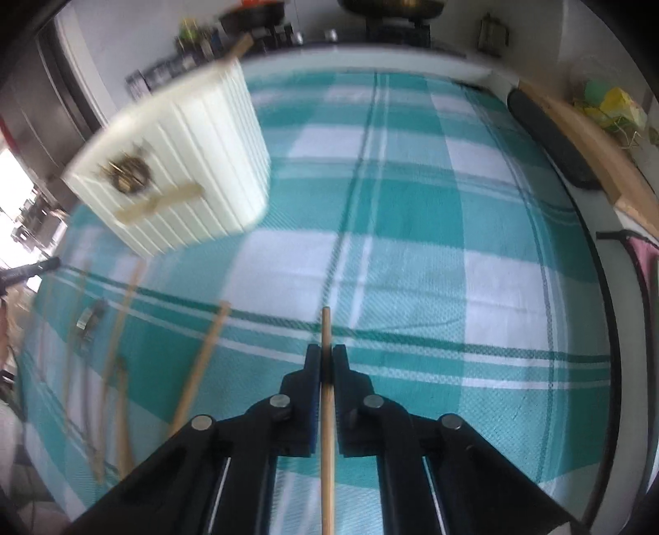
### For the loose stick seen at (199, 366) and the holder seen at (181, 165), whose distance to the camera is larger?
The loose stick.

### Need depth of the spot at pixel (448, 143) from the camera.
24.2 centimetres.

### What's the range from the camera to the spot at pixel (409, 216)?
19.6 centimetres.

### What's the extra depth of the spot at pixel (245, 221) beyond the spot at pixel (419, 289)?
3.7 centimetres.

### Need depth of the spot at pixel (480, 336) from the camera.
14.5 centimetres.

